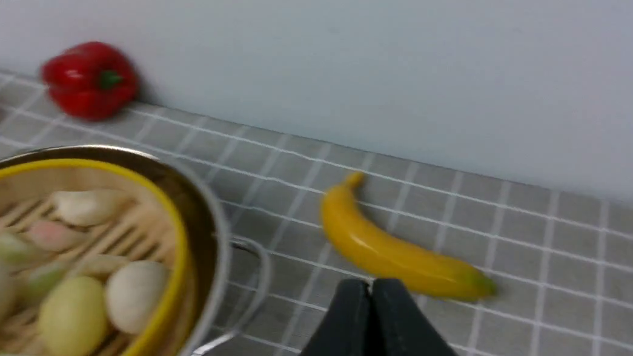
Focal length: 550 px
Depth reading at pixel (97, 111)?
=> approximately 589 mm
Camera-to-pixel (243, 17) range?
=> approximately 508 mm
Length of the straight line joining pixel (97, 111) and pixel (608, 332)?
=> approximately 526 mm
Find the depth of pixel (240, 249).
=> approximately 501 mm
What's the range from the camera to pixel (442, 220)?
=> approximately 517 mm
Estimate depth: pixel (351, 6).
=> approximately 457 mm
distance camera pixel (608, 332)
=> approximately 434 mm
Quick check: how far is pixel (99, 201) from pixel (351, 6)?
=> approximately 265 mm
